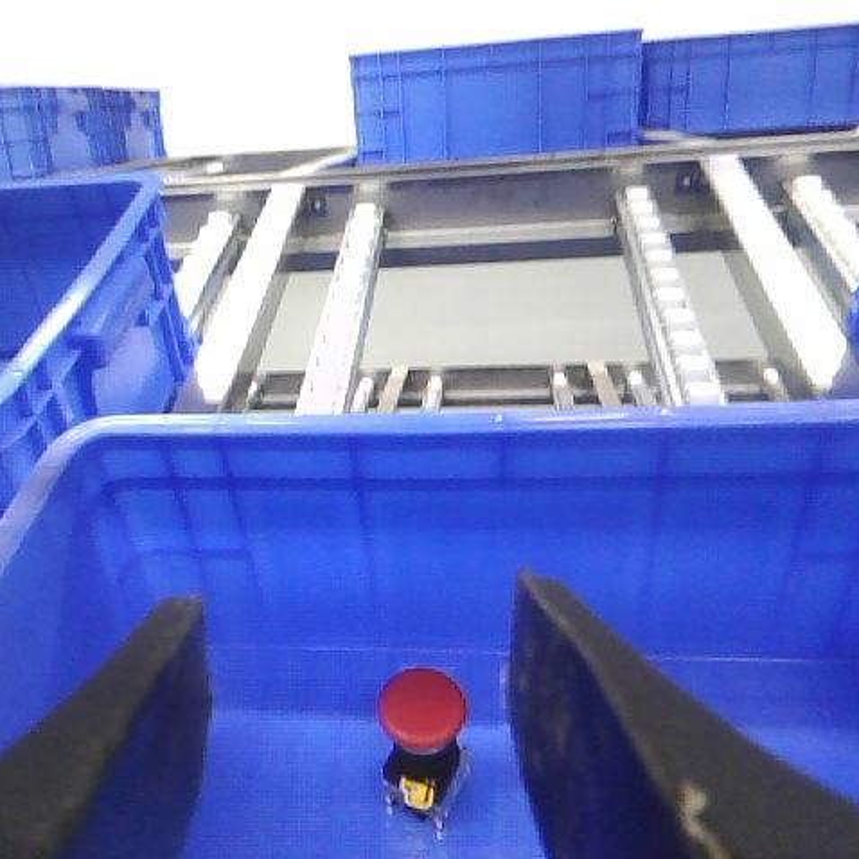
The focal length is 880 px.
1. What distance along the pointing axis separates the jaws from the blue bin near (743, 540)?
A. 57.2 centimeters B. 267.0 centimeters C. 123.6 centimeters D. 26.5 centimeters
D
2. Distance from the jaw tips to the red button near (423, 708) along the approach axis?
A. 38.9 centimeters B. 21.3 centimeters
B
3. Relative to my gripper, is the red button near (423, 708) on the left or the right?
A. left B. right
B
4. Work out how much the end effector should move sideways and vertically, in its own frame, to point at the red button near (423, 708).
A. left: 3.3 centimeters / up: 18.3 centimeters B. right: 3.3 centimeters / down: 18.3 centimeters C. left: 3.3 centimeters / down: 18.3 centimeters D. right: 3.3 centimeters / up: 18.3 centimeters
B
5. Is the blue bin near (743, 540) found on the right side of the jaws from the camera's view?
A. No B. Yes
B
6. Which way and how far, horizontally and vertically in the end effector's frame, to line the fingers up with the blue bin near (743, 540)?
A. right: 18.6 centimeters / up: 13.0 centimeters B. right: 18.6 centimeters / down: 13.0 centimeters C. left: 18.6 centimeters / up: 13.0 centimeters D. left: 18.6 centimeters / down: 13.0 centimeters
B
